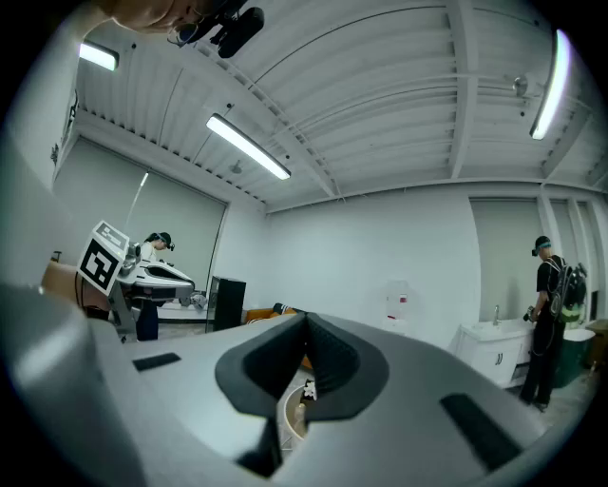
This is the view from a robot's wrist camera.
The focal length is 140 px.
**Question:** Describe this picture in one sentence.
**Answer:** A fisheye view over a gripper with dark fingers shows a white-walled room with long ceiling lights, where one person stands at the left and another stands near a sink at the right.

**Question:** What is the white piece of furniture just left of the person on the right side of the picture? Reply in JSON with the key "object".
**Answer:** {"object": "sink cabinet"}

**Question:** How far is point (181, 179) away from the point located at (306, 319) in m? Answer in JSON.
**Answer:** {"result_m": 3.48}

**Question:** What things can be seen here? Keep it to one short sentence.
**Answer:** There are gripper fingers, two people, ceiling lights, a black-and-white marker, a white sink cabinet and a green bin.

**Question:** How far apart, point to point, are point (376, 179) and point (209, 176) in m? Answer in JSON.
**Answer:** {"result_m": 3.26}

**Question:** For my depth test, please say which of the point located at (306, 319) and point (376, 179) is the farther object. Answer in JSON.
**Answer:** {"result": "point (376, 179)"}

